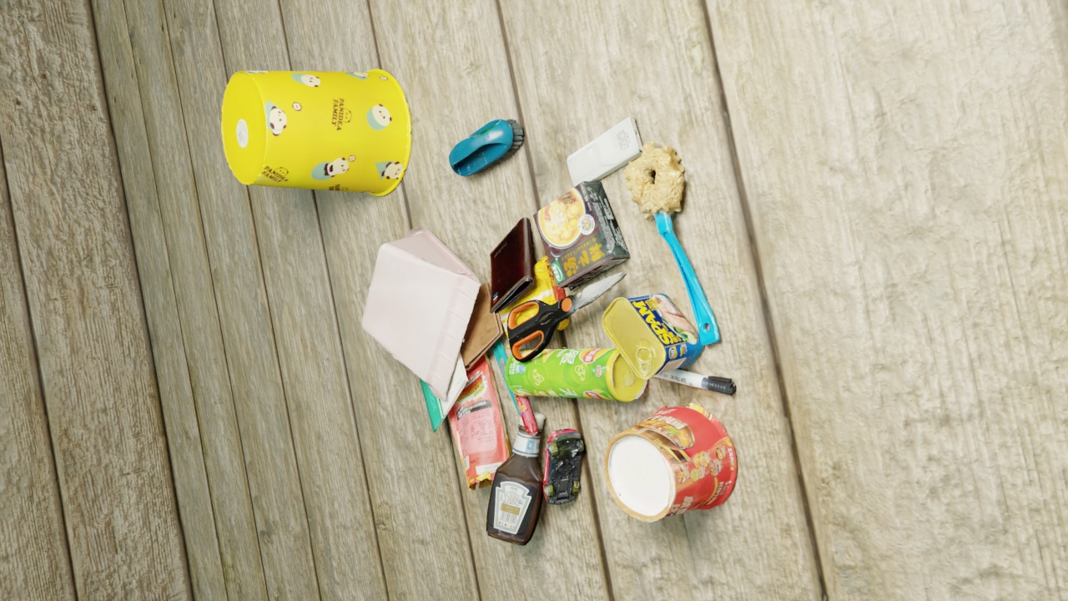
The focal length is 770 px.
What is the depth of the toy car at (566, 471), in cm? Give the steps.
Edge pixels: (564, 428), (563, 504)
Real size across the line of sight ≈ 10.9 cm
Size in pixels = √((564 - 563)² + (504 - 428)²) = 76 px
Depth = focal length × real size / size in pixels = 770 × 10.9 / 76 = 110.4 cm
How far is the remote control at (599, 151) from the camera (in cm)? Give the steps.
Edge pixels: (570, 178), (639, 133)
Real size across the line of sight ≈ 10.7 cm
Size in pixels = √((639 - 570)² + (178 - 133)²) = 82 px
Depth = focal length × real size / size in pixels = 770 × 10.7 / 82 = 100.5 cm
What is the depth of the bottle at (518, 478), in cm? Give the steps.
Edge pixels: (531, 433), (506, 542)
Real size across the line of sight ≈ 16.9 cm
Size in pixels = √((531 - 506)² + (542 - 433)²) = 112 px
Depth = focal length × real size / size in pixels = 770 × 16.9 / 112 = 116.2 cm
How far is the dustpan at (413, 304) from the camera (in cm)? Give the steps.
Edge pixels: (416, 229), (444, 398)
Real size across the line of sight ≈ 29.0 cm
Size in pixels = √((444 - 416)² + (398 - 229)²) = 171 px
Depth = focal length × real size / size in pixels = 770 × 29.0 / 171 = 130.6 cm
